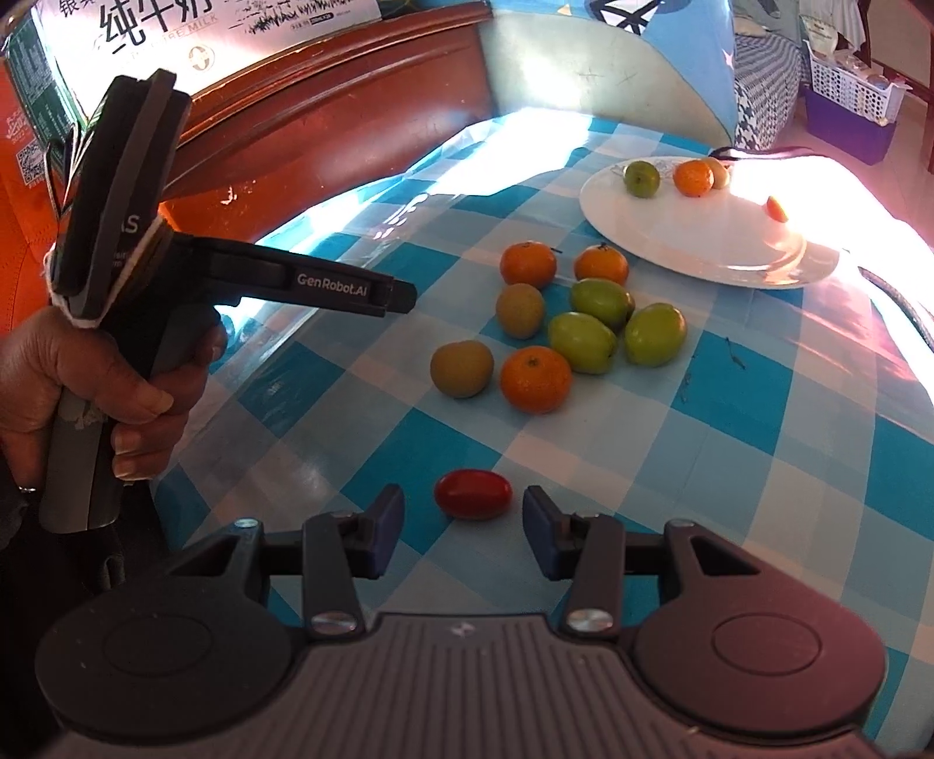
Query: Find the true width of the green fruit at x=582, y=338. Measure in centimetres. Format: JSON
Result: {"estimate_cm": 3.4}
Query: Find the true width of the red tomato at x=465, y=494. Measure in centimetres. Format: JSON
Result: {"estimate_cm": 2.0}
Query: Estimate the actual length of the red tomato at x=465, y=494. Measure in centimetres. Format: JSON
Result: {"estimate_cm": 3.1}
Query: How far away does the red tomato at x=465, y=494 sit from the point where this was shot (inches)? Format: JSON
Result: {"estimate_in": 6.6}
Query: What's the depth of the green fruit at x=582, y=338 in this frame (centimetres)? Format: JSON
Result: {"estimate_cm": 19.4}
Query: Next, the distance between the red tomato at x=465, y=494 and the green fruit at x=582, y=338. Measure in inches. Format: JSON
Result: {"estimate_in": 3.5}
